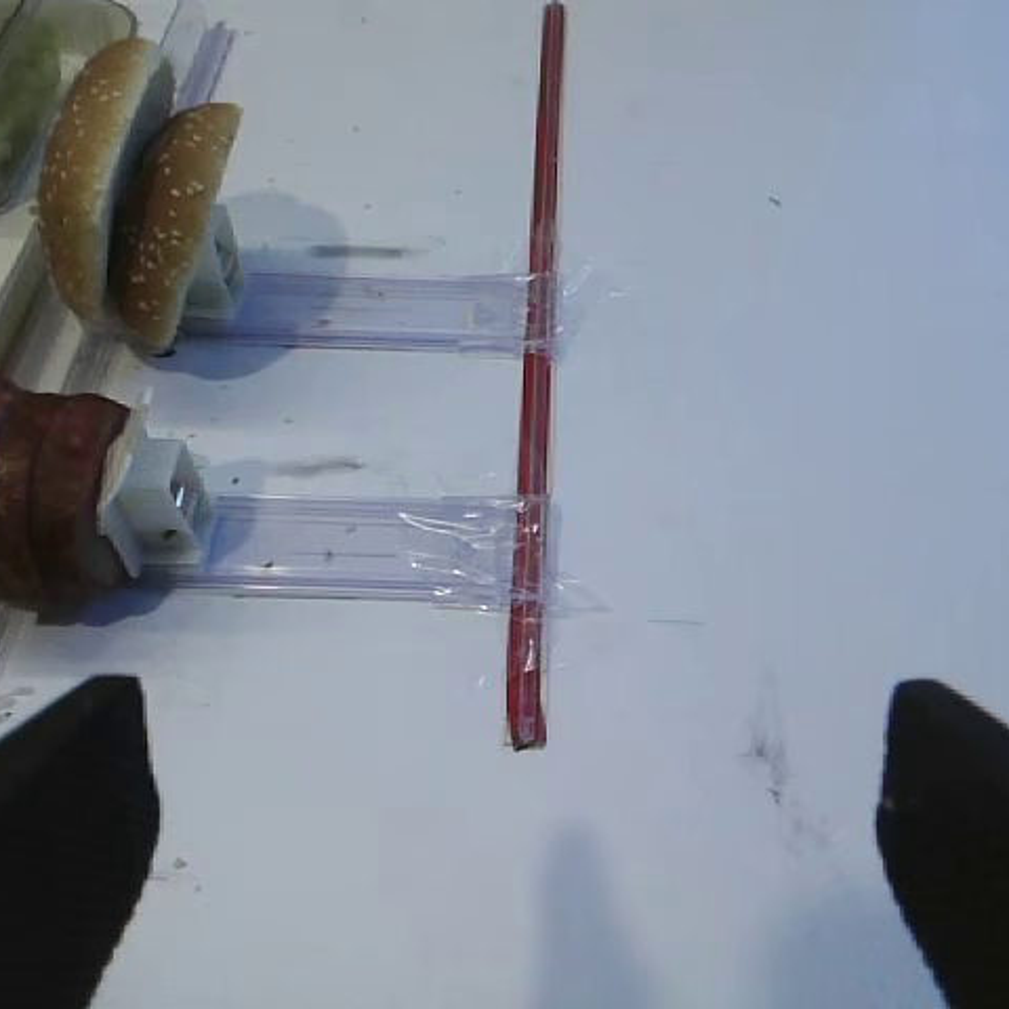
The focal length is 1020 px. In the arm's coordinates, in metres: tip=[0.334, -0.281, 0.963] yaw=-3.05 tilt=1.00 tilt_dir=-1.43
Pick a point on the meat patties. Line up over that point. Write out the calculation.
Meat patties: pixel (9, 486)
Going straight down, the gripper lands at: (565, 999)
Gap right in the image ≈ -0.146 m
Gap up in the image ≈ 0.118 m
Image right, in the arm's axes = (cos(yaw), sin(yaw)) = (cos(-3.05), sin(-3.05)) = (-0.996, -0.091)
Image up, in the arm's axes = (-sin(yaw), cos(yaw)) = (0.091, -0.996)
Move = gap right * image right + gap up * image up = -0.146 * (-0.996, -0.091) + 0.118 * (0.091, -0.996) = (0.156, -0.104) m
Goal = tip + move = (0.334, -0.281) + (0.156, -0.104) = (0.490, -0.385) m
Length of the move = sqrt(0.156^2 + (-0.104)^2) = 0.187 m
Lined up before moving (within 0.02 m)? 0.187 >= 0.02, so no
